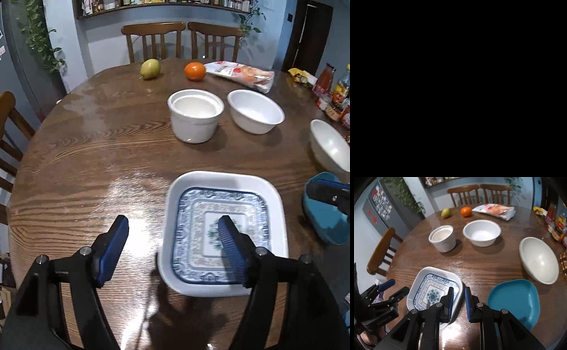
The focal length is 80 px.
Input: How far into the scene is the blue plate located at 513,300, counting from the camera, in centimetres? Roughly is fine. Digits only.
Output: 15
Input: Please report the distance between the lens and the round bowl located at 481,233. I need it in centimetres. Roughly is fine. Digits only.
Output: 27
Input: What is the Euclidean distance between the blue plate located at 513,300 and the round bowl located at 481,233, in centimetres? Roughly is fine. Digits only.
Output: 24
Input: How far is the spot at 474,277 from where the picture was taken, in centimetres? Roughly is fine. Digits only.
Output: 21
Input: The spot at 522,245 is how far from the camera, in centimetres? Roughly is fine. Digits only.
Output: 15
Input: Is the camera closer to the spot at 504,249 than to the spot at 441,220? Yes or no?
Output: yes
